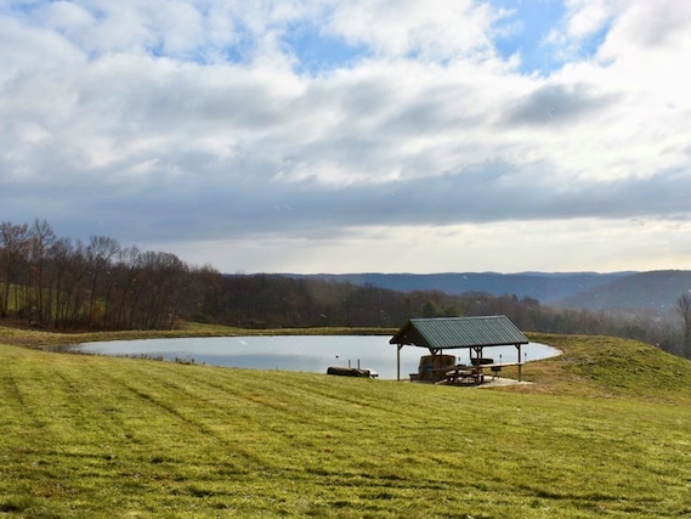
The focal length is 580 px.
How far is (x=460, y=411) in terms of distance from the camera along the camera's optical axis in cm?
1549

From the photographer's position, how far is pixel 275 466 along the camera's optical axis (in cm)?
935

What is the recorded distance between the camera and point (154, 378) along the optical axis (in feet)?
62.9

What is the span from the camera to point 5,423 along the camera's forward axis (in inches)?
444

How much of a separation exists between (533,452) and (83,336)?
48102 mm

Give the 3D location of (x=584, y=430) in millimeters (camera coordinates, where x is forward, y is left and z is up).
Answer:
(13234, -5528, -3959)

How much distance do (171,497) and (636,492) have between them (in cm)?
680

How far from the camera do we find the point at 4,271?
81.3 m

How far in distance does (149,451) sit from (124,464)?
79cm

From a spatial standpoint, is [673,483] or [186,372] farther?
[186,372]

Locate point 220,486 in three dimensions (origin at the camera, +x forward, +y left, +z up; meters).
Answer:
(8.28, 1.77, -3.22)

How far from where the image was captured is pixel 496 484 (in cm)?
880

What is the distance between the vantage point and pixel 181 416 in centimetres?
1304

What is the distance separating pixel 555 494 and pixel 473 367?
20.2m

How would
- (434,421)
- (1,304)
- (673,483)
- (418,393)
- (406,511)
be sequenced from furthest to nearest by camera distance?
(1,304) → (418,393) → (434,421) → (673,483) → (406,511)

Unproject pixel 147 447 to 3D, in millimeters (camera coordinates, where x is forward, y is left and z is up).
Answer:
(10093, 3402, -3243)

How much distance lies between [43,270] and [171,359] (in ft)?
179

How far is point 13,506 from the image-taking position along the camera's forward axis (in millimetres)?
7165

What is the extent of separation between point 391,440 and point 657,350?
39.2m

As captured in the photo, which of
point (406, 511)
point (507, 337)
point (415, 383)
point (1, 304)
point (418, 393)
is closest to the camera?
point (406, 511)

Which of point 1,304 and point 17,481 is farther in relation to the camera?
point 1,304

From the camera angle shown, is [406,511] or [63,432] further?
[63,432]

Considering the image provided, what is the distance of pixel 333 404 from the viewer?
15.7 meters
